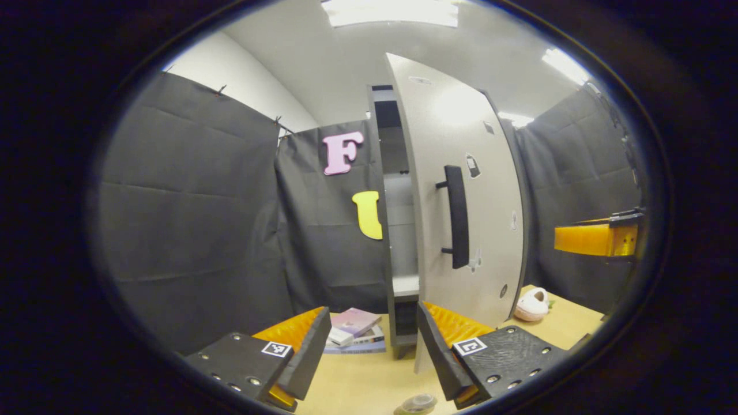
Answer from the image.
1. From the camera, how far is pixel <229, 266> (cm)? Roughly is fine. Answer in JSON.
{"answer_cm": 61}
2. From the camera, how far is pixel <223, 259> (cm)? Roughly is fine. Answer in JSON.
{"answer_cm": 60}
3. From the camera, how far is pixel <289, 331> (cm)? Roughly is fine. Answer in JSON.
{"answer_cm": 8}
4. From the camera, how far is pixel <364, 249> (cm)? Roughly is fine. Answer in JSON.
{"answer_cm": 92}
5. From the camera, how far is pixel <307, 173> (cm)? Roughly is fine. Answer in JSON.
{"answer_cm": 107}
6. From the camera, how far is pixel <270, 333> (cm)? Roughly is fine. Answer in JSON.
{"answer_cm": 8}
